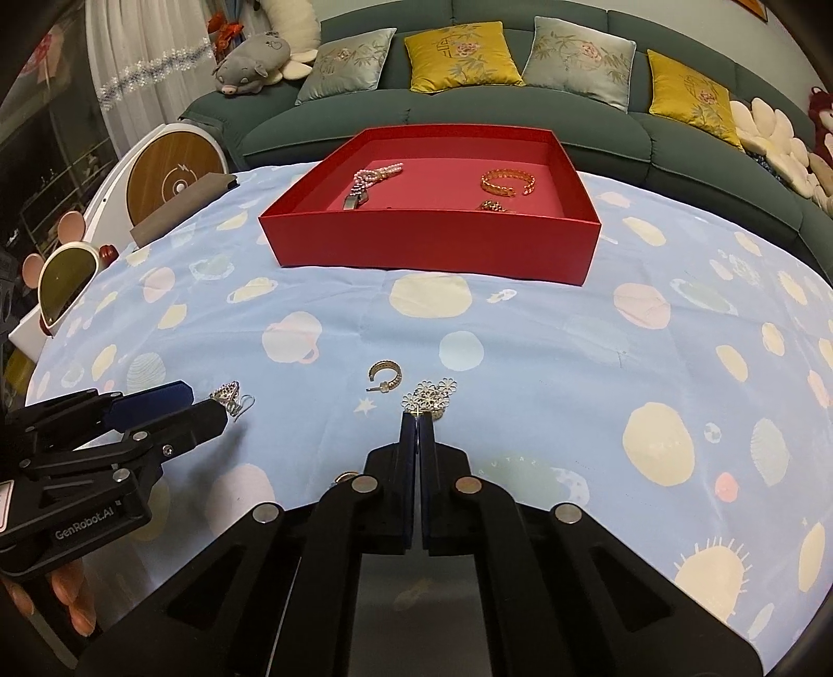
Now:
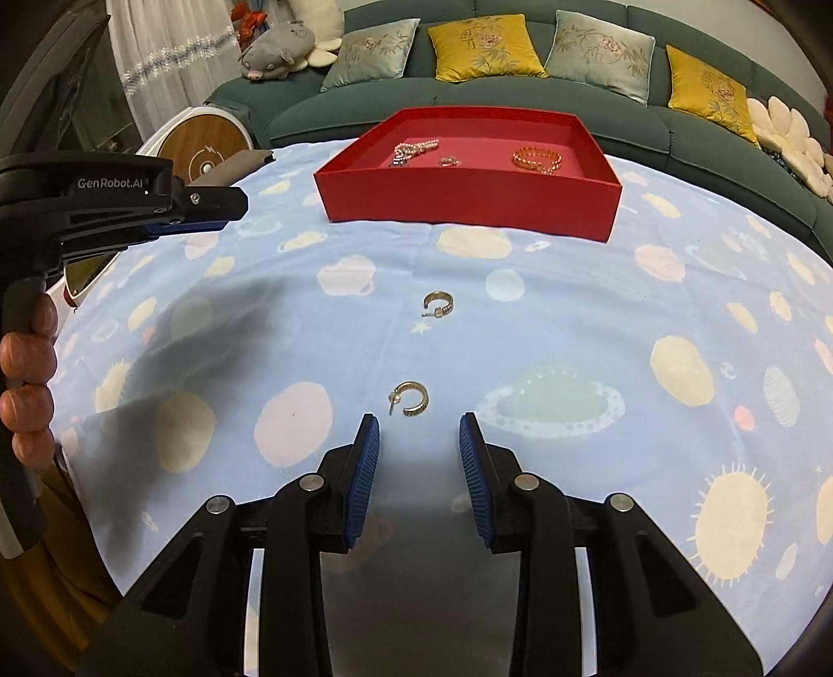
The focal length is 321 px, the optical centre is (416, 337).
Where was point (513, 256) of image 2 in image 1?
[472, 312]
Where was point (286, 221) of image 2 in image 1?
[239, 263]
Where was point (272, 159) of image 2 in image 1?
[235, 185]
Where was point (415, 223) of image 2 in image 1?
[369, 269]
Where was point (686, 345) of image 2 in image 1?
[667, 410]
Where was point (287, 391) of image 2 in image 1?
[233, 472]
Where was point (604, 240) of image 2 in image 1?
[580, 283]
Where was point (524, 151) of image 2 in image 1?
[495, 173]
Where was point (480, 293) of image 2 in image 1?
[432, 362]
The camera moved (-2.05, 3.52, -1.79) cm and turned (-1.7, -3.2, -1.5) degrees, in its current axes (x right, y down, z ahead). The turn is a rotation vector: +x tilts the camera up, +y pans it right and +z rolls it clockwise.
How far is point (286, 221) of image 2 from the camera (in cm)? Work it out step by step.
In image 1: (239, 263)
Lens distortion: too large to triangulate
Depth by eye ≈ 29.1 cm
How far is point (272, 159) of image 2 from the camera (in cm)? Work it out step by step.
In image 1: (235, 185)
Lens distortion: too large to triangulate
Depth by eye ≈ 47.1 cm
